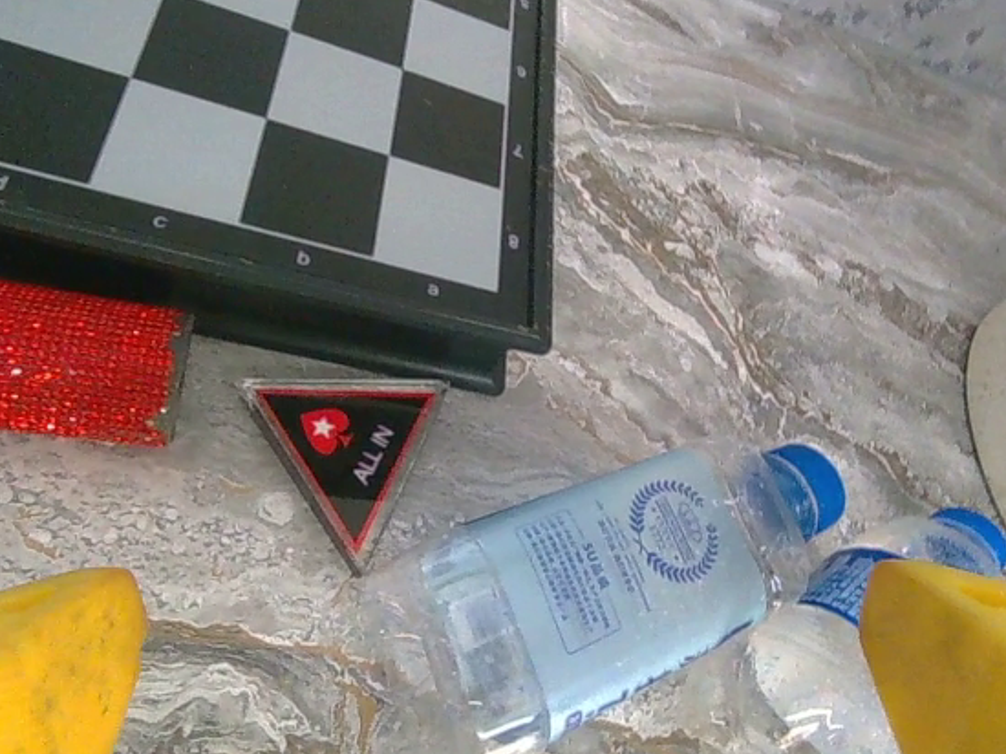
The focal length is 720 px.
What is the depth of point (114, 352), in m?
0.180
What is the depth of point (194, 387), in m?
0.221
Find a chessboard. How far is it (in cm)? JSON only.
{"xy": [224, 96], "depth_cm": 22.0}
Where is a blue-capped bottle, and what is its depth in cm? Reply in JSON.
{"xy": [597, 603], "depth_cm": 18.0}
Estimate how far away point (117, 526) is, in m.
0.198
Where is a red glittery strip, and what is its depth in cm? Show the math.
Location: (32, 354)
Endpoints: (20, 430), (42, 287)
Apparent size = √((42 − 20)² + (430 − 287)²) = 145 px
Real size ≈ 3.6 cm
Distance from the camera = focal length × real size ÷ apparent size = 720 × 3.6 ÷ 145 = 17.9 cm
